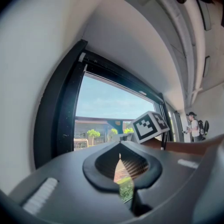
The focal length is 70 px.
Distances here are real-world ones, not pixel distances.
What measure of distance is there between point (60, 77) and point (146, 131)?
235mm

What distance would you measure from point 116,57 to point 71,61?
27.1cm

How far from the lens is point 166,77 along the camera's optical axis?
0.413m

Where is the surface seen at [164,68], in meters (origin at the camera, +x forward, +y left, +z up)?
(0.339, -0.368, 0.312)

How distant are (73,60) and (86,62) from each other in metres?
0.054

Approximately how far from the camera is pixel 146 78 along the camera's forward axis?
17.95 inches

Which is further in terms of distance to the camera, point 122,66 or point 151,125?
point 122,66

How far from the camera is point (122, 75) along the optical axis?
27.4cm

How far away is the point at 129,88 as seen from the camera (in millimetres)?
323

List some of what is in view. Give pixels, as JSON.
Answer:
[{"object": "dark backpack", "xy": [201, 127]}]

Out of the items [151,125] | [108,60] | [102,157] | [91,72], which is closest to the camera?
[102,157]

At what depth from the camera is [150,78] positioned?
450 mm

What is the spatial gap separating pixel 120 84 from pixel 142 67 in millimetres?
248

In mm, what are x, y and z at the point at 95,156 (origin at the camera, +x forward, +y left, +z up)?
(63, 19, -48)

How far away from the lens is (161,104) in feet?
1.915

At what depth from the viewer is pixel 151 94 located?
42.9 centimetres

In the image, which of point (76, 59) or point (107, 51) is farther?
point (107, 51)

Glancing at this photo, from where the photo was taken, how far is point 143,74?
421mm
